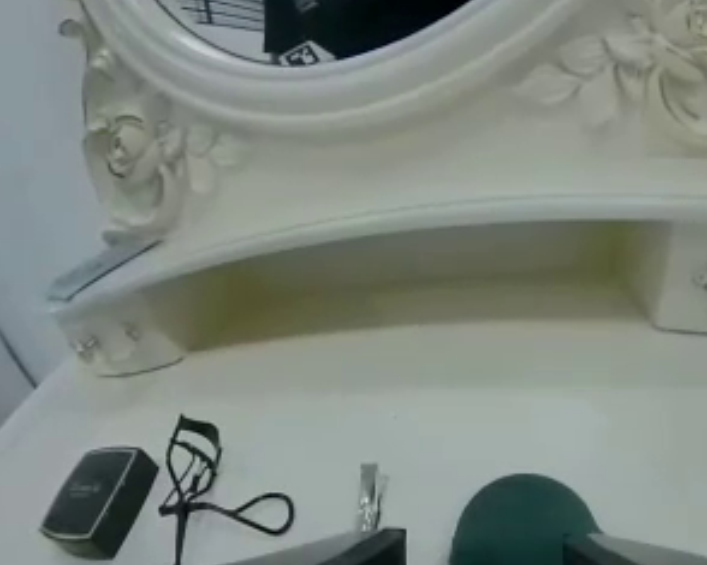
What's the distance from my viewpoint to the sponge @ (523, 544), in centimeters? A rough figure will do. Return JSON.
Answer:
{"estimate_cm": 9}
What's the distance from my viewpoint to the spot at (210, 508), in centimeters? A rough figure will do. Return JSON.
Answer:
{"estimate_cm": 16}
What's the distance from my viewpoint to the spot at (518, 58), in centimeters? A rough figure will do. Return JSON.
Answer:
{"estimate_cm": 23}
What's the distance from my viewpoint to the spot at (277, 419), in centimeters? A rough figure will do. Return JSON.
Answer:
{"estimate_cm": 22}
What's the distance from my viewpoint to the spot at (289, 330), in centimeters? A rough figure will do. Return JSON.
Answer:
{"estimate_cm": 32}
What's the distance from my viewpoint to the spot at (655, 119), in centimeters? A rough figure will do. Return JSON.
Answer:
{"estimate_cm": 20}
